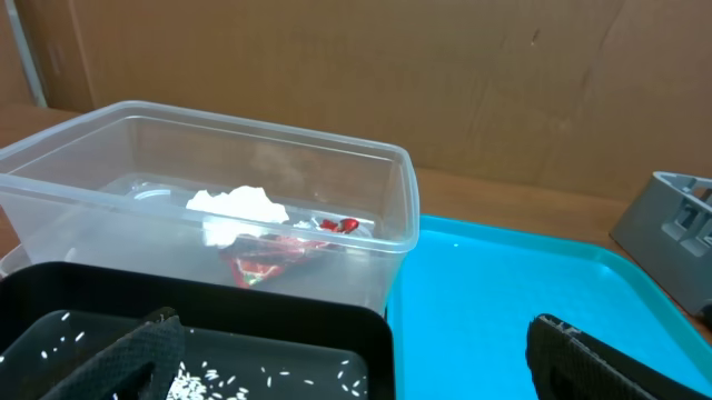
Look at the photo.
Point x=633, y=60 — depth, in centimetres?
52.0 centimetres
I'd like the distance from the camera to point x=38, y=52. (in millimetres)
589 millimetres
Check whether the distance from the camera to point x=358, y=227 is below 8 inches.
no
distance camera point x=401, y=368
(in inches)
10.9 inches
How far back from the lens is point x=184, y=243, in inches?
10.2 inches
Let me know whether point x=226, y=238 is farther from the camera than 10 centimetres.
yes
